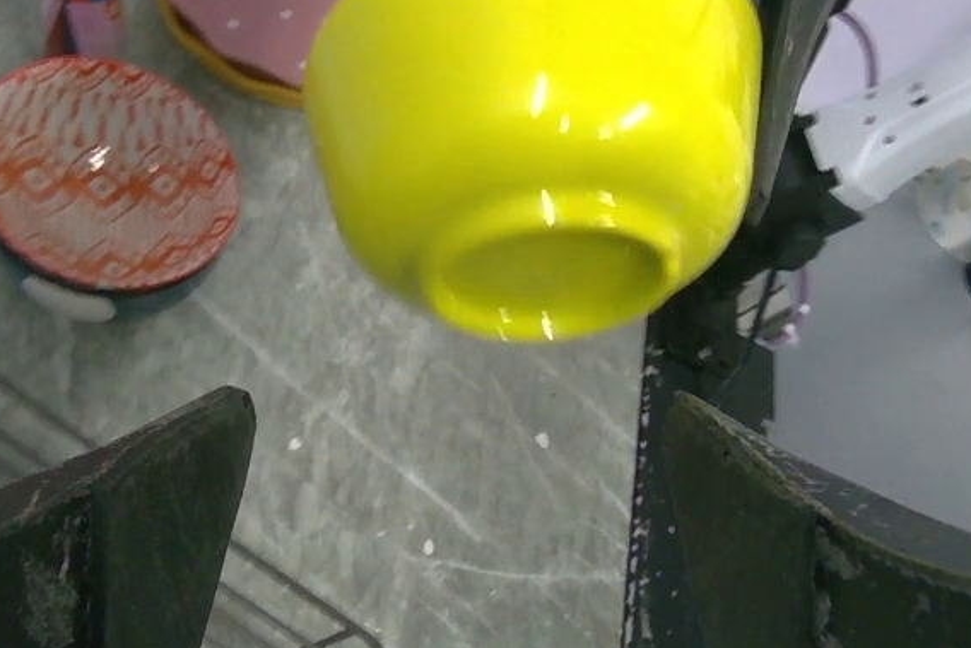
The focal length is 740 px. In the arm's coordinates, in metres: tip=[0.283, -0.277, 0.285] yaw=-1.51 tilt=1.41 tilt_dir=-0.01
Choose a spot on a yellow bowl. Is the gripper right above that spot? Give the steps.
Yellow bowl: at (534, 60)
Where the gripper would land: (253, 593)
Error right in the image: about -0.005 m, after correcting for the viewing angle (in raw pixels, the point is right of the landing spot)
Error up in the image: about 0.048 m
Image right, in the arm's axes = (cos(yaw), sin(yaw)) = (cos(-1.51), sin(-1.51)) = (0.061, -0.998)
Image up, in the arm's axes = (-sin(yaw), cos(yaw)) = (0.998, 0.061)
Move = error right * image right + error up * image up = -0.005 * (0.061, -0.998) + 0.048 * (0.998, 0.061) = (0.048, 0.008) m
Target = tip + move = (0.283, -0.277) + (0.048, 0.008) = (0.331, -0.269) m
Length of the move = sqrt(0.048^2 + 0.008^2) = 0.049 m
Lined up (within 0.02 m)? 0.049 >= 0.02, so no
